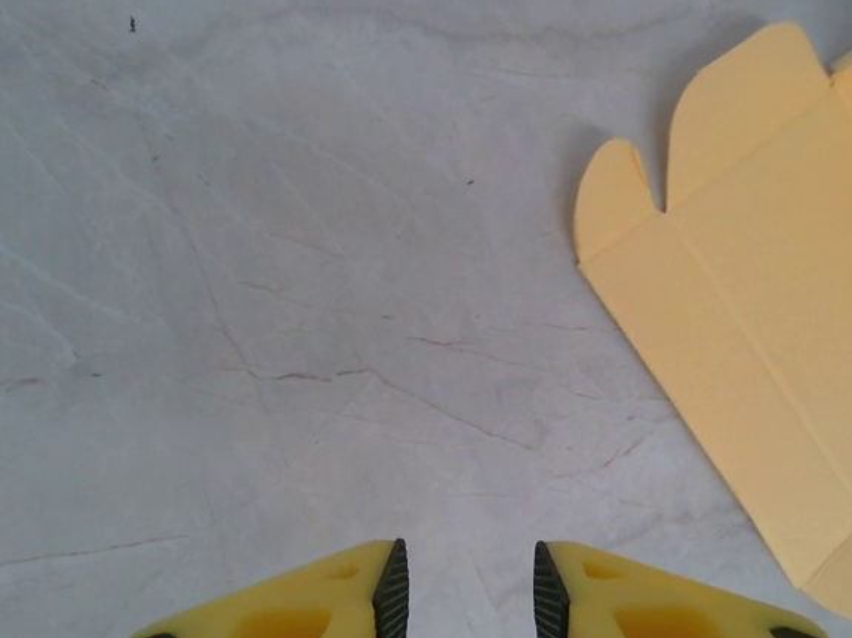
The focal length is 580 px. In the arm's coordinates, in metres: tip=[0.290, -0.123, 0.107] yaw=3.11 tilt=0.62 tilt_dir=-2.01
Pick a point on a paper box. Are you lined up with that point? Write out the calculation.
Paper box: at (781, 296)
Spot straight below the gripper: (387, 495)
Offset right in the image ≈ 0.150 m
Offset up in the image ≈ 0.070 m
Image right, in the arm's axes = (cos(yaw), sin(yaw)) = (cos(3.11), sin(3.11)) = (-1.000, 0.032)
Image up, in the arm's axes = (-sin(yaw), cos(yaw)) = (-0.032, -1.000)
Move = offset right · image right + offset up · image up = 0.150 · (-1.000, 0.032) + 0.070 · (-0.032, -1.000) = (-0.152, -0.065) m
Goal = tip + move = (0.290, -0.123) + (-0.152, -0.065) = (0.138, -0.188) m
Distance to move = √((-0.152)² + (-0.065)²) = 0.165 m
Lined up (within 0.02 m)? 0.165 ≥ 0.02, so no
